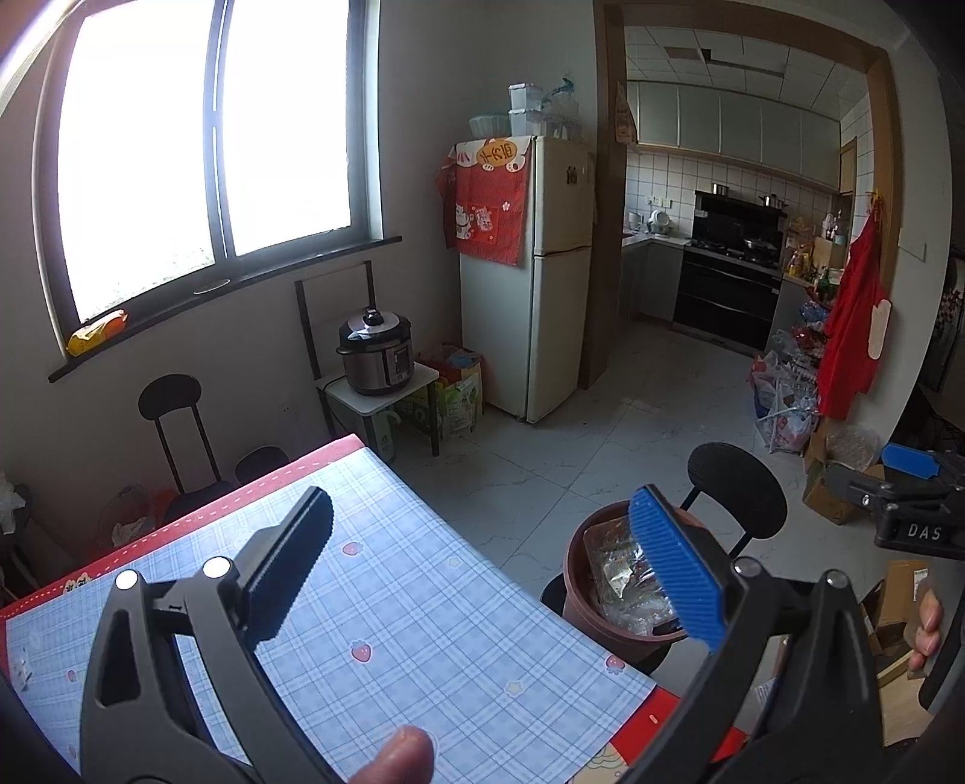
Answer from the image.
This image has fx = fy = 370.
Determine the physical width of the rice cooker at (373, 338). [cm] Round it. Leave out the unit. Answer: 27
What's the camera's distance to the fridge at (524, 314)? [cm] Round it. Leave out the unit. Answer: 162
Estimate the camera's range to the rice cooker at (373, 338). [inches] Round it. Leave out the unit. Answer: 49
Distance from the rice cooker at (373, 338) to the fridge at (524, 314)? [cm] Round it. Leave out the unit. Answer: 70
